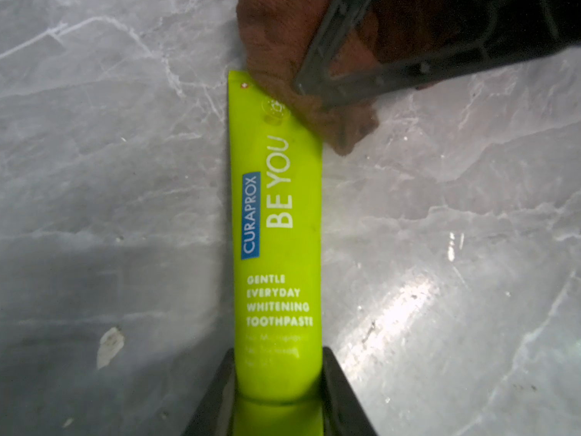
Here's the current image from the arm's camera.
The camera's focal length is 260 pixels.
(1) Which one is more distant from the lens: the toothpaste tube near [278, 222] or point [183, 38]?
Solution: point [183, 38]
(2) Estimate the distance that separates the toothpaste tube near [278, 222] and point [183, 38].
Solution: 105 millimetres
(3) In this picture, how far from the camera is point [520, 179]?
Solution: 132 millimetres
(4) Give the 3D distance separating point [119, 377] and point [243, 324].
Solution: 52 millimetres
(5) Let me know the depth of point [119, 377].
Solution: 94 millimetres
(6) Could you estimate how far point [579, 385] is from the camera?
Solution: 114 millimetres
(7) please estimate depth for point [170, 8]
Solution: 129 millimetres
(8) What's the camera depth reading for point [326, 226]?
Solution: 115 millimetres
